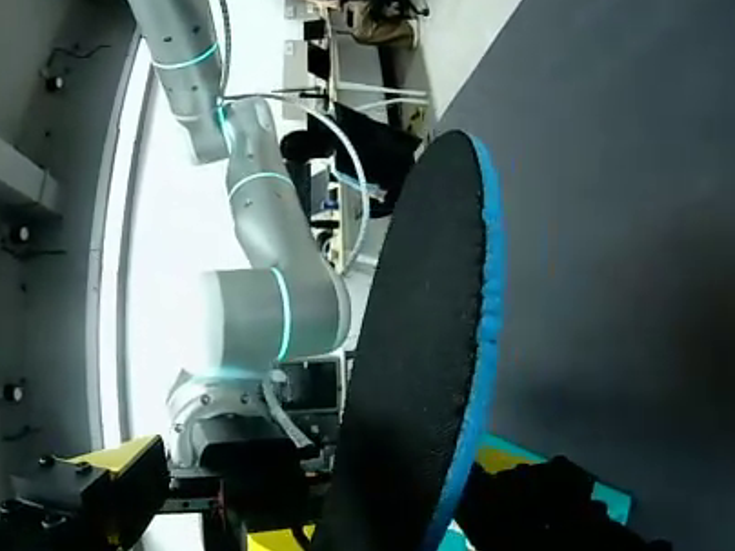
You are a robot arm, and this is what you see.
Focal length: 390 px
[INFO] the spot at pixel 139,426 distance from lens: 8.8 ft
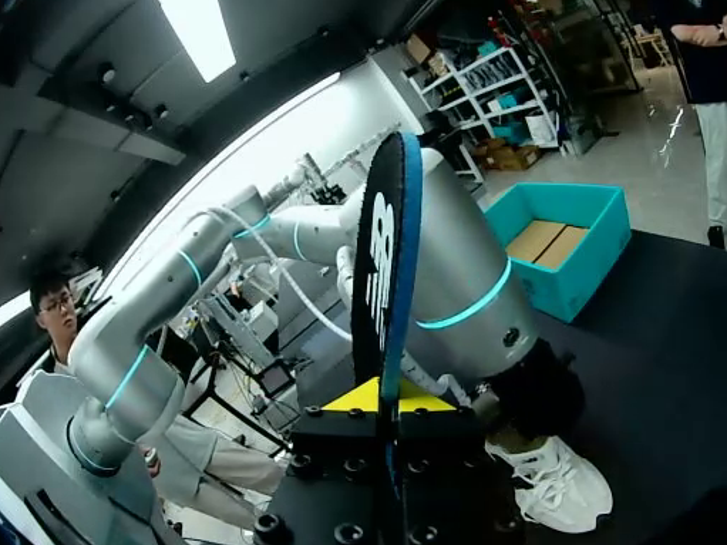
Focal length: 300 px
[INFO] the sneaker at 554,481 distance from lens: 0.8 ft
